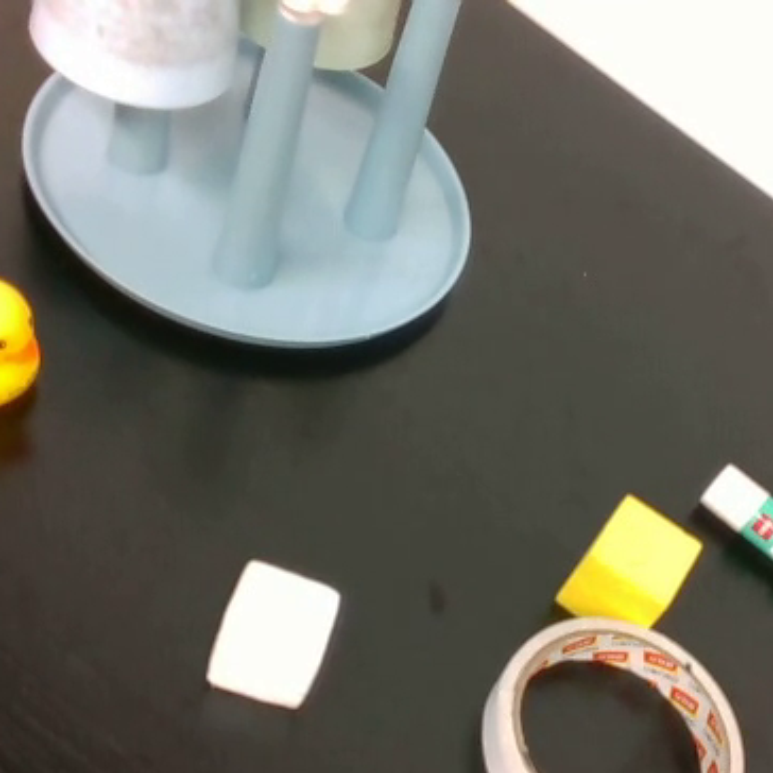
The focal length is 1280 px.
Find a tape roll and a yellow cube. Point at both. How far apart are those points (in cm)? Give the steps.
Tape roll: at (642, 653), depth ≈ 48.1 cm
Yellow cube: at (636, 563), depth ≈ 47.5 cm
Offset in the image plane ≈ 3.4 cm
Depth offset = 48.1 − 47.5 = 0.6 cm
Straight-line distance = √(offset in the image plane² + depth offset²) = √(3.4² + 0.6²) = 3.5 cm
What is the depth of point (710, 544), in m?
0.543
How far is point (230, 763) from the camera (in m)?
0.418
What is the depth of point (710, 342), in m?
0.619
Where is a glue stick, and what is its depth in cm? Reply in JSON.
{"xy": [735, 497], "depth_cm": 54.3}
